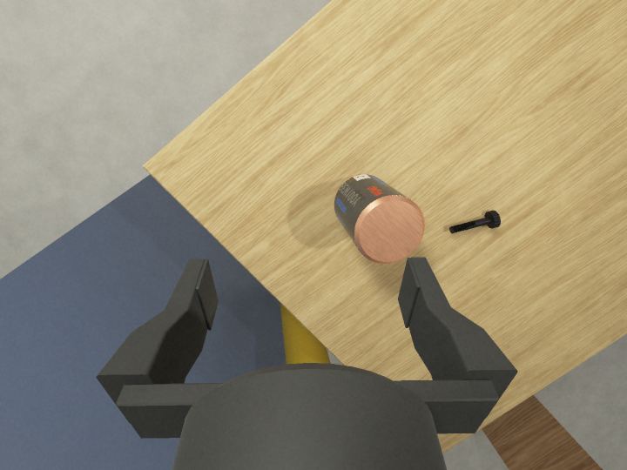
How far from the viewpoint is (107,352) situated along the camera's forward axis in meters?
0.495

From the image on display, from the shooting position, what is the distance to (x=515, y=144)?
454mm

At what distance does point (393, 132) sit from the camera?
0.425 metres

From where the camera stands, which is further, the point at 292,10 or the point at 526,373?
the point at 292,10

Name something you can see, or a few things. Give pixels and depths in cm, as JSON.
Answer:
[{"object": "can", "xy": [379, 218], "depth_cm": 34.3}, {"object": "bolt", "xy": [488, 220], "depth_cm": 47.0}]

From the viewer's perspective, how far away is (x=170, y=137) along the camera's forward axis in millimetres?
1014

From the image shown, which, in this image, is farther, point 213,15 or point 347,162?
point 213,15

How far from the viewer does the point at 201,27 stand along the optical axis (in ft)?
3.043

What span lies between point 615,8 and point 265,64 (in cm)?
41.6

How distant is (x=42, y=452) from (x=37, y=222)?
0.924 meters

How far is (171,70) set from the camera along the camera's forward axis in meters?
0.953

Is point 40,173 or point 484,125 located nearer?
point 484,125

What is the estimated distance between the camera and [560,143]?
1.517 ft

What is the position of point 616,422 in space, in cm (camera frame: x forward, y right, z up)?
(181.8, 157.7, -97.5)

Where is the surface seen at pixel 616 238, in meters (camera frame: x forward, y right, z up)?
(0.533, 0.463, -0.005)

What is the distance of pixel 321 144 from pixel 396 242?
0.152m

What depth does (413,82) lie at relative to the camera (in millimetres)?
407

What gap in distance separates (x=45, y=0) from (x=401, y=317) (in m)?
1.108
